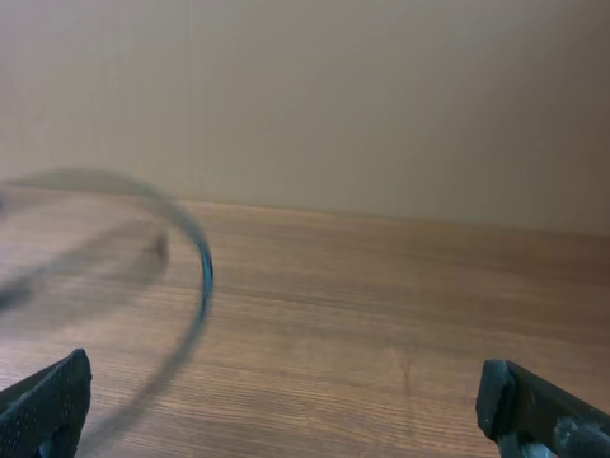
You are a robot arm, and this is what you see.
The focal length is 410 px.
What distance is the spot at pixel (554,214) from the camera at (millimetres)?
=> 613 millimetres
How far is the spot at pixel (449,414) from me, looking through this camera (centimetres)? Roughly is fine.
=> 32 centimetres
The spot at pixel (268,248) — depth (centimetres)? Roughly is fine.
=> 53 centimetres
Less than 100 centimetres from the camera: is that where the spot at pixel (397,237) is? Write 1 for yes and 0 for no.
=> 1
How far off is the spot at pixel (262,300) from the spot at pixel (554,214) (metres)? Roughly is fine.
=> 0.46 metres
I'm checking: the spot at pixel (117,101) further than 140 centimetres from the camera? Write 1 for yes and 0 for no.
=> 0
